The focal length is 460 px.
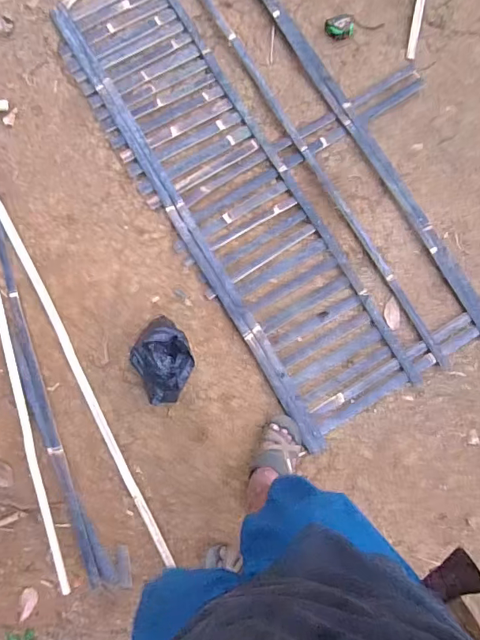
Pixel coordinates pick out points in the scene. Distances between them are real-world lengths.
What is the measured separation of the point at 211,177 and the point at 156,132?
21.4cm

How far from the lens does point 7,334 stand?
3.986ft

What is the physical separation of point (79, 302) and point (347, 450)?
2.755ft

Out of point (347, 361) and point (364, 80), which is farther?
point (364, 80)

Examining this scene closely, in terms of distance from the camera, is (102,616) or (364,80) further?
(364,80)

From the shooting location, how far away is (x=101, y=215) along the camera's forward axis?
1.331 m

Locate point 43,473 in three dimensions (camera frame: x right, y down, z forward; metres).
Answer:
(-0.508, 0.398, 1.160)

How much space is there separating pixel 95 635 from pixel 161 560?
0.899ft

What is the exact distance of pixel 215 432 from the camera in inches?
48.49

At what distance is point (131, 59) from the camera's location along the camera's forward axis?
55.31 inches

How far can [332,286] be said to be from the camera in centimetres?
129.6

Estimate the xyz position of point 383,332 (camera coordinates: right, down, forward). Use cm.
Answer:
(40.2, 3.7, 128.4)

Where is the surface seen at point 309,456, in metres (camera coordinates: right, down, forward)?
(0.188, 0.368, 1.217)

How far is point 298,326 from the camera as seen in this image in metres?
1.282

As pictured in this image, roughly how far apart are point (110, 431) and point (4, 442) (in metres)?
0.288

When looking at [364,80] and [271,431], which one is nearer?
[271,431]

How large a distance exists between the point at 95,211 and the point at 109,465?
720 mm

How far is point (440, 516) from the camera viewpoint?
3.889 ft

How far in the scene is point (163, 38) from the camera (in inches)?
55.86

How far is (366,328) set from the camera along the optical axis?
1286 mm

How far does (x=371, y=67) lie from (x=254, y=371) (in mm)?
1001
